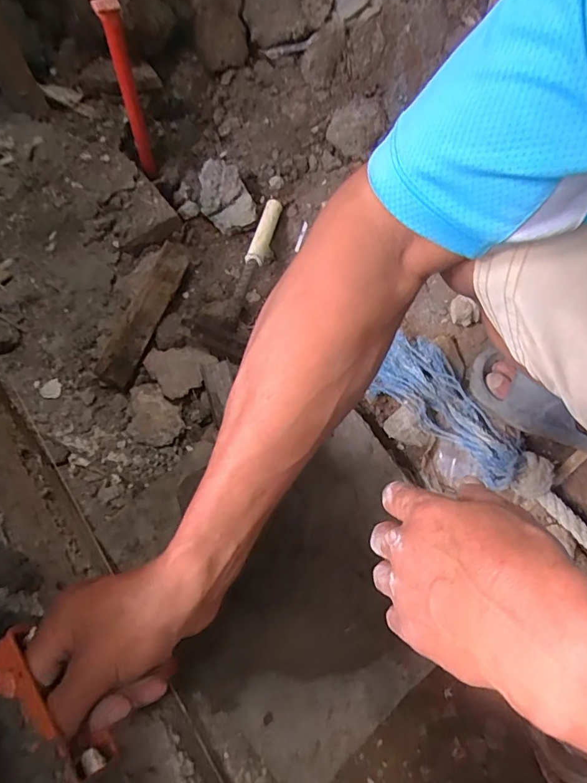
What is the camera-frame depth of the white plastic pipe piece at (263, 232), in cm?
76.7
